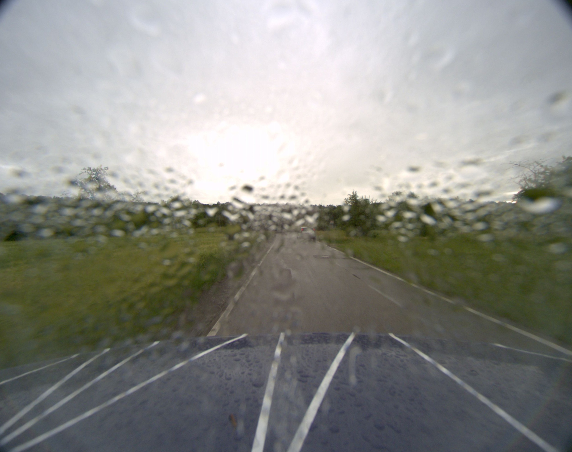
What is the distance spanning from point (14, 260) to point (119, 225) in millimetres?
31751

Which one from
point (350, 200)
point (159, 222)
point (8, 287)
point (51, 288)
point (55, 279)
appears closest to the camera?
point (51, 288)

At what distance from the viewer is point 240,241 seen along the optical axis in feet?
49.8

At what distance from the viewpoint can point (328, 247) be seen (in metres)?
17.4

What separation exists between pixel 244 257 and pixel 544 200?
17.7 metres

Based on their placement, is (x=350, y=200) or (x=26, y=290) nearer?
(x=26, y=290)

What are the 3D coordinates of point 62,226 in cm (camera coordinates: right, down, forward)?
(-3376, 14, 3136)

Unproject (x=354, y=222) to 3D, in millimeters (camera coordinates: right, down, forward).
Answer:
(7569, -385, 23510)

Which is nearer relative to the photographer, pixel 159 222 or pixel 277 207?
pixel 277 207

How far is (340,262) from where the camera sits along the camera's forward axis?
10271mm

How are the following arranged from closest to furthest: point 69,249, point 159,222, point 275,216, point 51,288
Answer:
1. point 51,288
2. point 69,249
3. point 275,216
4. point 159,222

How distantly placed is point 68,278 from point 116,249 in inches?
374

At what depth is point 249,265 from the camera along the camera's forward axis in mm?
9051

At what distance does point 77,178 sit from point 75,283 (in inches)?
1258

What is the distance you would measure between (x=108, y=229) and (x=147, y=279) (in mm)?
41106

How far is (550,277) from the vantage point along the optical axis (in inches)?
229

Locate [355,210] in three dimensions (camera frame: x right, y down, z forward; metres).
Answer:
(7.98, -1.84, 24.45)

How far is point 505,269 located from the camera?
22.1ft

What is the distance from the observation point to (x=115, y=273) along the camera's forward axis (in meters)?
5.50

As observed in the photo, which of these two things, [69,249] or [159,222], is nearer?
[69,249]

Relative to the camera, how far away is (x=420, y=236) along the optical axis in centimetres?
2559

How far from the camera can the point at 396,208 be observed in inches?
3170

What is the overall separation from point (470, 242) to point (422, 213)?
18.8 ft
